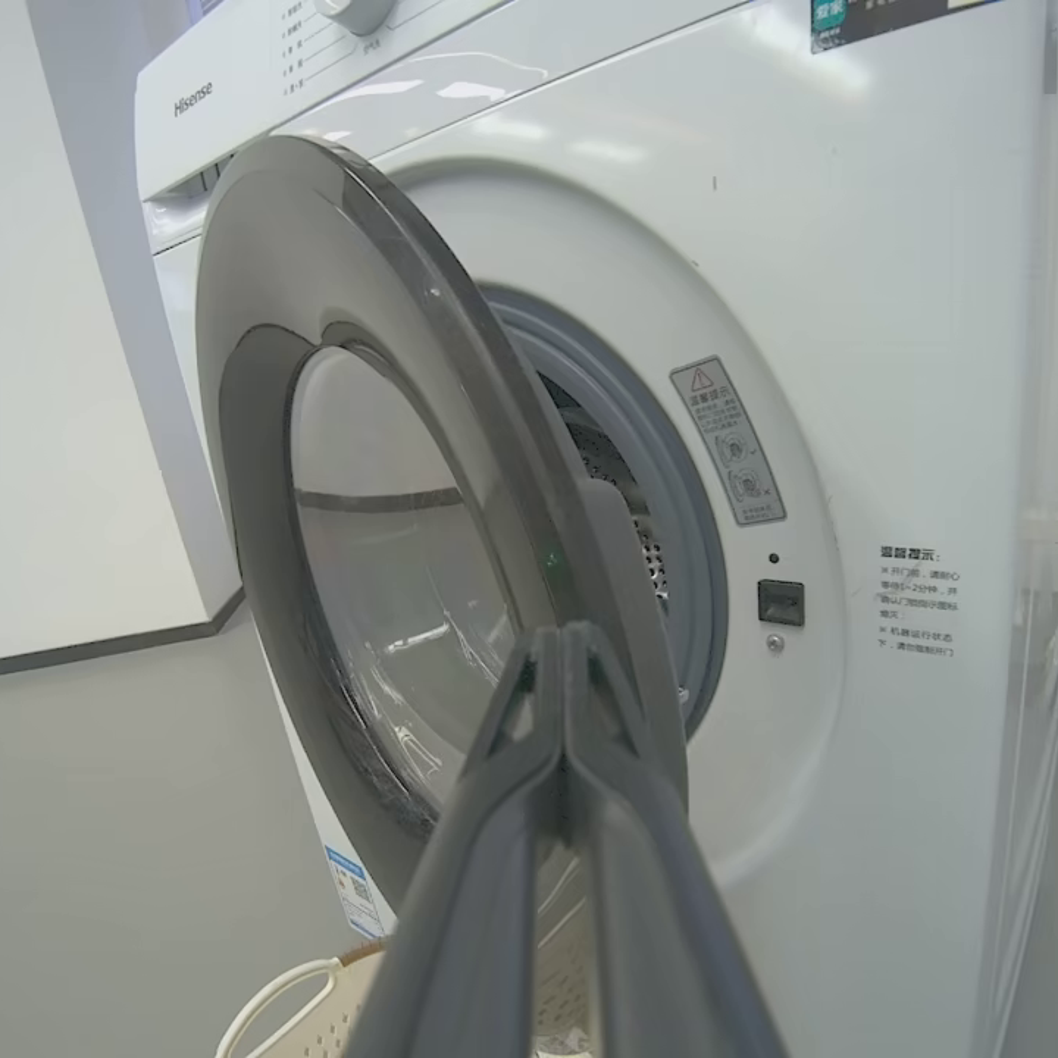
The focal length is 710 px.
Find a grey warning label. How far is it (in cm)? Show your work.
Position in the image: (731, 440)
Edge pixels: (693, 363), (768, 522)
Span in the image = √((768 - 693)² + (522 - 363)²) = 176 px
True span ≈ 8.0 cm
Depth = focal length × true span / span in the image = 710 × 8.0 / 176 = 32.3 cm
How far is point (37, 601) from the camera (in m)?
1.491
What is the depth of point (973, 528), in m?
0.258
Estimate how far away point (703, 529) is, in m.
0.348
